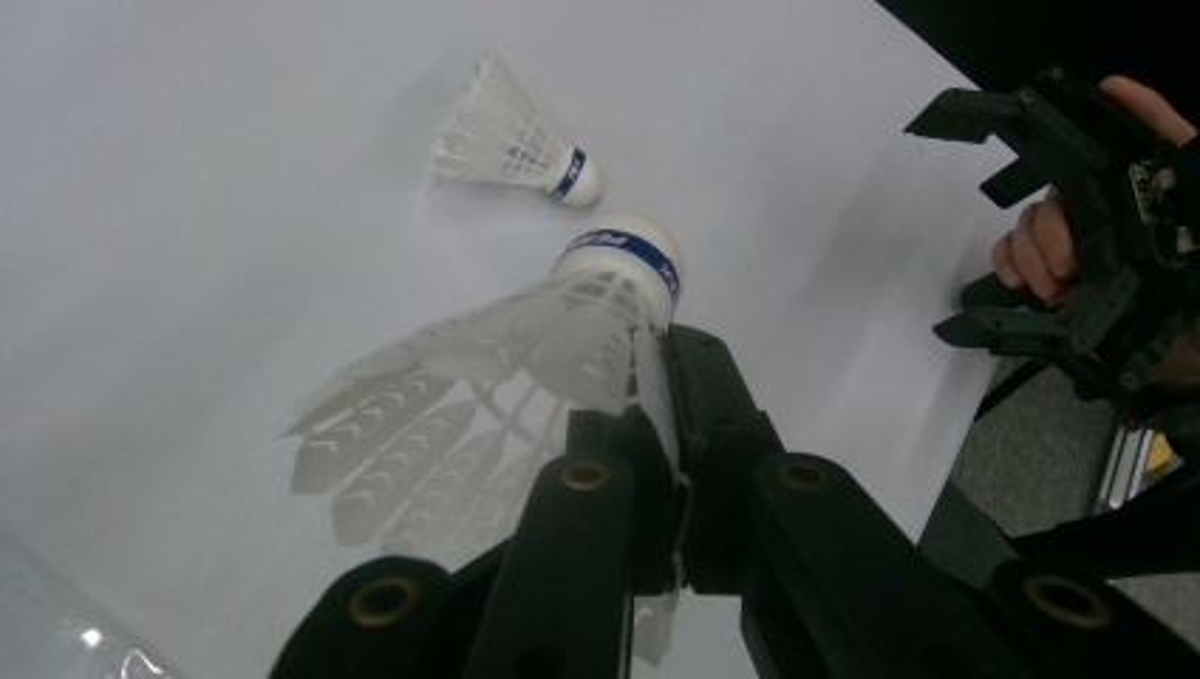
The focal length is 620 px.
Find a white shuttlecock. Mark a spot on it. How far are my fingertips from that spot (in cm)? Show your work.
Where the fingertips would meet: at (652, 380), depth ≈ 11.4 cm
White shuttlecock: at (502, 148), depth ≈ 27.0 cm
Forward = object depth - fingertip depth = 27.0 - 11.4 = 15.6 cm
Right of the fingertips ≈ -5.3 cm
Down from the fingertips ≈ -9.2 cm
Straight-line distance = √(forward² + right² + down²) = √(15.6² + (-5.3)² + (-9.2)²) = 18.9 cm
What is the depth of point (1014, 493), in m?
1.159
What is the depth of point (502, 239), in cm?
29.9
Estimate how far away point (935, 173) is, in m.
0.389
